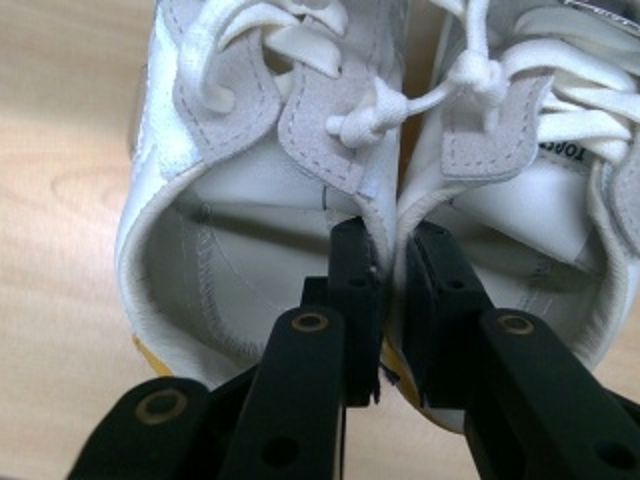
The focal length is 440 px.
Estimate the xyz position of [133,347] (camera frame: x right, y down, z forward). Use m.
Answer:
(-0.081, 0.047, 0.194)

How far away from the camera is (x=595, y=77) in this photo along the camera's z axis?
87 millimetres

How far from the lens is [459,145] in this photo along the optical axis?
88 millimetres

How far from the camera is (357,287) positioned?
0.08 metres

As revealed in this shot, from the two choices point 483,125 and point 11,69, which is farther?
point 11,69

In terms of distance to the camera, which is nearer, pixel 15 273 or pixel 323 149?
pixel 323 149

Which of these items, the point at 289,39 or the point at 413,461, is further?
the point at 413,461

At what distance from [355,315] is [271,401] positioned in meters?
0.03

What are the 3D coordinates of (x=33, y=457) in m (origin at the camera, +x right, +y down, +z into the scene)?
(-0.130, 0.099, 0.206)

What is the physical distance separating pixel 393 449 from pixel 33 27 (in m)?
0.23

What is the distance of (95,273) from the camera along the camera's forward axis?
0.622 ft

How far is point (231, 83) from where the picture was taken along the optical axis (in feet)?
0.29

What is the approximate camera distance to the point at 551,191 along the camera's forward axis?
0.10 meters

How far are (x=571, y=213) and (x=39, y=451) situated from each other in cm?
23.8

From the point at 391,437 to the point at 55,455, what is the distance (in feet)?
0.50

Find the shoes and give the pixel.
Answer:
(379,151)

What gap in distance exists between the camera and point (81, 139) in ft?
0.59

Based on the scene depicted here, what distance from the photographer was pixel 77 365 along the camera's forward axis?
0.647 feet
